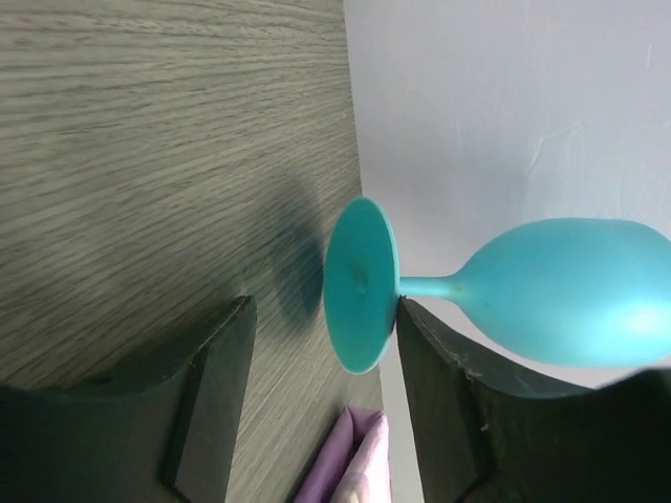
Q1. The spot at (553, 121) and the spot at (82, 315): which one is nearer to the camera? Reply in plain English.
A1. The spot at (82, 315) sits closer.

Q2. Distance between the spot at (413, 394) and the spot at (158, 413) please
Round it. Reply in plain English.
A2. That's roughly 3 inches.

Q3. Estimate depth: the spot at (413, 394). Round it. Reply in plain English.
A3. Its depth is about 5 inches.

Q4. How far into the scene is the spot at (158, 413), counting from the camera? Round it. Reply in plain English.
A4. 3 inches or so.

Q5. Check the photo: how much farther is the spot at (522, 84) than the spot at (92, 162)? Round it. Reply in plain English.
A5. Looks like 6 inches.

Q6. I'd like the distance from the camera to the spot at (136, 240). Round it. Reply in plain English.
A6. I'd estimate 4 inches.

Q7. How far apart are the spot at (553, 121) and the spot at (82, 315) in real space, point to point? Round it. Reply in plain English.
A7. Looks like 11 inches.

